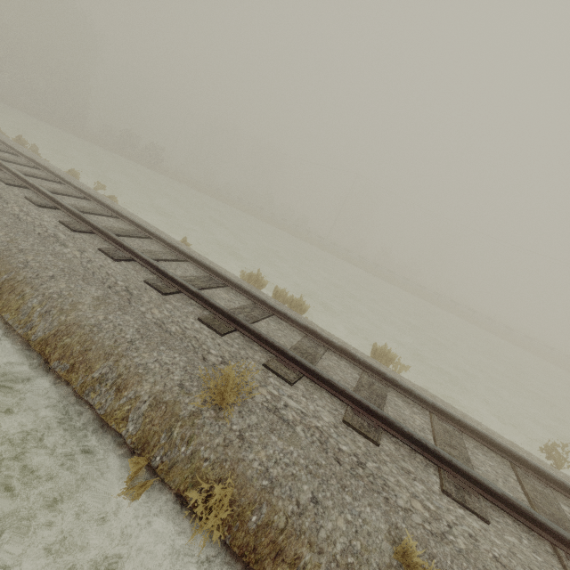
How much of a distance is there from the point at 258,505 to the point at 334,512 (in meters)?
0.78

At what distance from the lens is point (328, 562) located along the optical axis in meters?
2.59

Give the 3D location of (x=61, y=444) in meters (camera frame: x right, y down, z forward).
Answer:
(-2.54, 1.82, 3.24)

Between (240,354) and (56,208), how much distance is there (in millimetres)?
6166

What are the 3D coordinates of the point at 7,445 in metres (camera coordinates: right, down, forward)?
(-3.09, 1.79, 3.18)

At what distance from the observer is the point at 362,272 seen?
32312 millimetres

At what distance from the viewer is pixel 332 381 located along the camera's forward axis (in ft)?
14.7

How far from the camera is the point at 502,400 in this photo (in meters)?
12.4

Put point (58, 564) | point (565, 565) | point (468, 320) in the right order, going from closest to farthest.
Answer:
point (58, 564) < point (565, 565) < point (468, 320)

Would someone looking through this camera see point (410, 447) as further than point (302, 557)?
Yes

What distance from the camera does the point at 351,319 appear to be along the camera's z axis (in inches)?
554

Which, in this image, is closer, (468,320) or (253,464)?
(253,464)

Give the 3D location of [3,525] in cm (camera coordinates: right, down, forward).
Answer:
(-263, 224, 266)

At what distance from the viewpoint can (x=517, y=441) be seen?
9.17m

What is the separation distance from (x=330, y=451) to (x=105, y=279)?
15.2 feet

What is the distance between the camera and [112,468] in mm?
3119

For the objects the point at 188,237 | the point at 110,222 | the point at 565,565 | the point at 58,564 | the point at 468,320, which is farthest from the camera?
the point at 468,320

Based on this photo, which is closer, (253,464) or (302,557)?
(302,557)

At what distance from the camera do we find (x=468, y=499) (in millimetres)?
3576

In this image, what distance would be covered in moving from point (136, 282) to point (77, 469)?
3.01m

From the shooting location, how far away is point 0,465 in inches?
119
